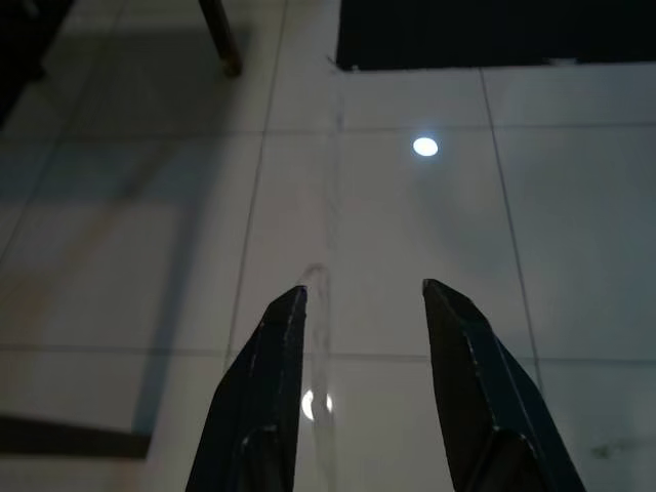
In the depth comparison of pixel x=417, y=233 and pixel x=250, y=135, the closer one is pixel x=417, y=233.
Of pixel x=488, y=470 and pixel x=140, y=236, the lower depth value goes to pixel x=488, y=470.
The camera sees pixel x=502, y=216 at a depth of 87cm.
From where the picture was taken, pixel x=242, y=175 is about 97cm away.
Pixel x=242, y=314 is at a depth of 81cm.
